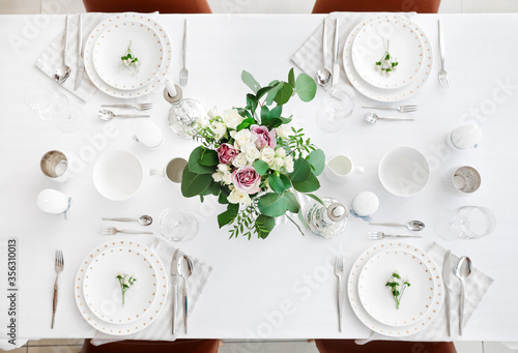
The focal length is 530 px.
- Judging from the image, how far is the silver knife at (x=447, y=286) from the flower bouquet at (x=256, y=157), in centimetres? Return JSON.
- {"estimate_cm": 73.4}
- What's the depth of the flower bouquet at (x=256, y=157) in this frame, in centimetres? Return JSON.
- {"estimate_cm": 109.0}
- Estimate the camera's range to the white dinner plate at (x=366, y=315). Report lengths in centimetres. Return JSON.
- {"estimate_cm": 146.4}
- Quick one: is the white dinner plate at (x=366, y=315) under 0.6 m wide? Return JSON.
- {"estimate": true}
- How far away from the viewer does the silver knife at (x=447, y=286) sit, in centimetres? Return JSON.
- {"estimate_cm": 147.1}
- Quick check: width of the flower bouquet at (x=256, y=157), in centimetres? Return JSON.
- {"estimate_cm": 38.5}
